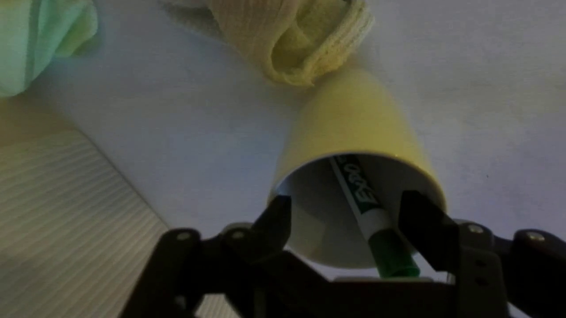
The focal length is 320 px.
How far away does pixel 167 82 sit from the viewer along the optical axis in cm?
25.7

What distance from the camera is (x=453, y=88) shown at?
224 millimetres

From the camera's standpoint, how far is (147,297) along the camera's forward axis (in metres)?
0.086

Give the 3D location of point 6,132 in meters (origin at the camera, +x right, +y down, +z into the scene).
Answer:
(-0.256, -0.026, 0.299)

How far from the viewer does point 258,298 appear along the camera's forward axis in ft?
0.339

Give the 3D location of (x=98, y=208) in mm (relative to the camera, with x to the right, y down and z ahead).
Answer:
(-136, 35, 237)

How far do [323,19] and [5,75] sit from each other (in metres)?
0.219

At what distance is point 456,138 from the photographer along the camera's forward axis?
0.236 metres

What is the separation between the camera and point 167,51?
0.248 m

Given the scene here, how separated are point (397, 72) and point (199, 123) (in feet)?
0.514

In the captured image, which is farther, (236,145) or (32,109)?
(32,109)

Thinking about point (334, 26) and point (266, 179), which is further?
point (266, 179)

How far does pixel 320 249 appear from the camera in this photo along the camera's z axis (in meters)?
0.178

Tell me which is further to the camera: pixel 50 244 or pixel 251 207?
pixel 251 207

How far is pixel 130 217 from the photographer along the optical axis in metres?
0.262

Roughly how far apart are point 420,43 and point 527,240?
15.0 centimetres

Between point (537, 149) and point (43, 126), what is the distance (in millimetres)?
399
